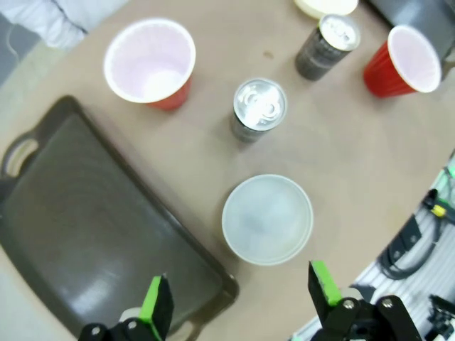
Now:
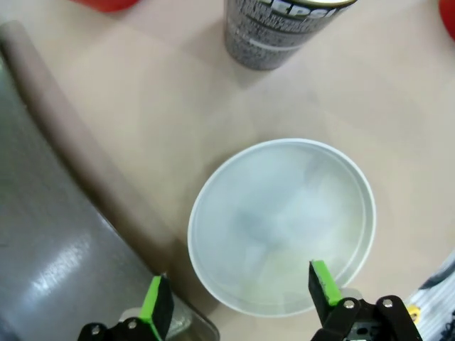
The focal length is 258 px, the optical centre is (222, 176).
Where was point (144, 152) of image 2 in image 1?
[193, 187]
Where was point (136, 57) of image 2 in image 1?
[185, 137]
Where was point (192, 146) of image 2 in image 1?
[217, 183]
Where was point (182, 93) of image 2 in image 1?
[210, 156]
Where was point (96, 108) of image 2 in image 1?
[165, 165]
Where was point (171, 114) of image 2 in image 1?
[206, 167]
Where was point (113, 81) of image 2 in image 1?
[173, 150]
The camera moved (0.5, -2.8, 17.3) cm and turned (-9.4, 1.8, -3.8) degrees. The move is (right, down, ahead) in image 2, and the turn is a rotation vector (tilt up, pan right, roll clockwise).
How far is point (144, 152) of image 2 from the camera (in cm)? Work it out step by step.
Same point in image 1: (193, 187)
Lens distortion: small
With the camera's turn undone = (193, 187) rotated by (9.4, -1.8, 3.8) degrees = (185, 142)
Disparity in x = 185 - 144 = 41 px
Pixels from centre = 185 - 222 = -37 px
Depth = (focal length * move right - pixels from centre * move ahead) / disparity = (258 * 0.5 - (-37) * 17.3) / 41 = (129 - (-640.1)) / 41 = 769.1 / 41 = 18.8 cm
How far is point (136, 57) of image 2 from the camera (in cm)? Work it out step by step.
Same point in image 1: (185, 137)
Lens distortion: too large to triangulate
Depth by eye ≈ 16.8 cm
